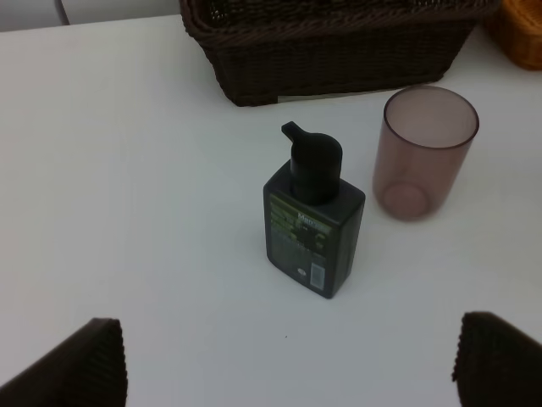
<question>Listing the mauve cup at (432, 125) and the bottle at (313, 209) by position from left to right, someone accidentally reversed the order. Which ended up first, the mauve cup at (432, 125) or the bottle at (313, 209)? Format: JSON</question>
<answer>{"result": "the mauve cup"}</answer>
<question>Which way, right or left in the camera's view, would the bottle at (313, 209) move if kicked on the side turned toward the mauve cup at (432, 125)? Format: JSON</question>
<answer>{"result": "left"}</answer>
